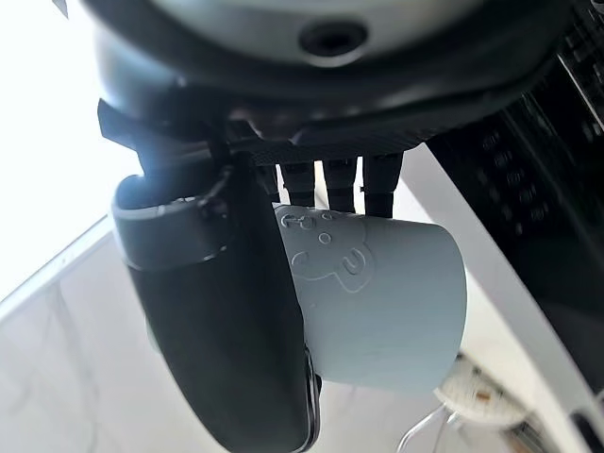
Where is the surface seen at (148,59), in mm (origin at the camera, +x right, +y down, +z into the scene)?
(-26, -30, 48)

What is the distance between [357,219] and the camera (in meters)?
0.12

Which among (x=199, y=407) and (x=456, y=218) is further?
(x=456, y=218)

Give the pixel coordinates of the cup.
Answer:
(377, 301)

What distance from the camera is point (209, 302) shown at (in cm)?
6.7

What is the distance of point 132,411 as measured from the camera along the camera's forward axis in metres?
0.72

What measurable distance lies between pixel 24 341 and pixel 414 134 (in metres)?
1.01

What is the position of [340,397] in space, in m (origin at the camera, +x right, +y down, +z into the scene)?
(0.104, 0.435, 0.767)

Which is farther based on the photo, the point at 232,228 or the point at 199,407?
the point at 199,407

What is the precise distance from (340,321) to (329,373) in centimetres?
2.0

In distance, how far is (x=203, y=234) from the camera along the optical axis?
2.41 inches

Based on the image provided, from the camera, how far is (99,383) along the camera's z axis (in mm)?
715

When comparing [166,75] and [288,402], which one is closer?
[166,75]

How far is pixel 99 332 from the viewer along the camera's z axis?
709mm

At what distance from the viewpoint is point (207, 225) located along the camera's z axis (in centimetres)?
6.1

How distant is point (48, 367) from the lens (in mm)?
712

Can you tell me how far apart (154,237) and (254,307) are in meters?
0.03

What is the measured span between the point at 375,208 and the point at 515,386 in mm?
376
